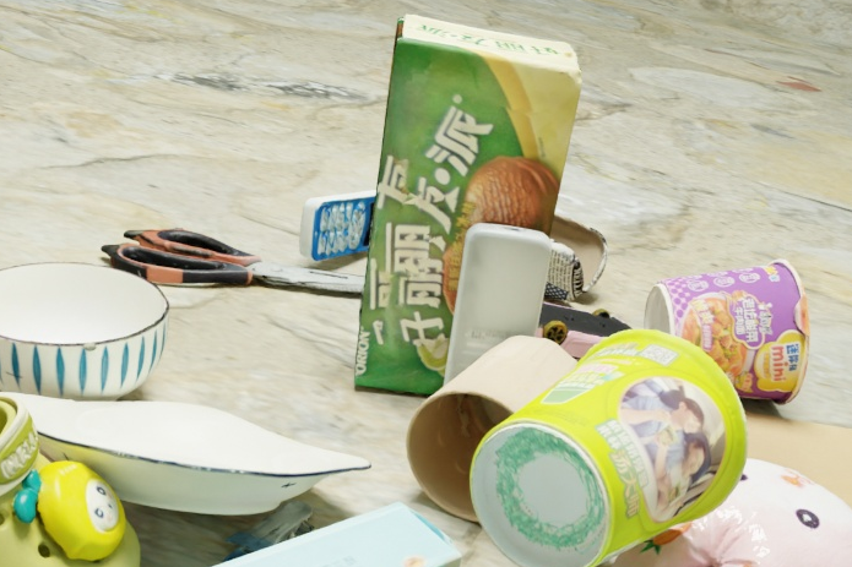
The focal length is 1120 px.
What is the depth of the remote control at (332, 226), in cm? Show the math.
Opposite edges: (300, 226), (370, 226)
Actual size across the view ~ 5.8 cm
Size in pixels = 370 - 300 = 70 px
Depth = focal length * actual size / size in pixels = 1120 * 5.8 / 70 = 92.8 cm
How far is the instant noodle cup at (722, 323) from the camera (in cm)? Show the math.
Opposite edges: (644, 325), (809, 325)
Actual size across the view ~ 12.3 cm
Size in pixels = 809 - 644 = 165 px
Depth = focal length * actual size / size in pixels = 1120 * 12.3 / 165 = 83.5 cm
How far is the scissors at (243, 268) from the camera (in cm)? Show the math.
Opposite edges: (110, 261), (362, 276)
Actual size across the view ~ 20.1 cm
Size in pixels = sqrt((362 - 110)**2 + (276 - 261)**2) = 252 px
Depth = focal length * actual size / size in pixels = 1120 * 20.1 / 252 = 89.3 cm
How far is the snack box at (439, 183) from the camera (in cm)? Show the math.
Opposite edges: (475, 27), (427, 393)
Actual size across the view ~ 24.3 cm
Size in pixels = sqrt((475 - 427)**2 + (393 - 27)**2) = 369 px
Depth = focal length * actual size / size in pixels = 1120 * 24.3 / 369 = 73.8 cm
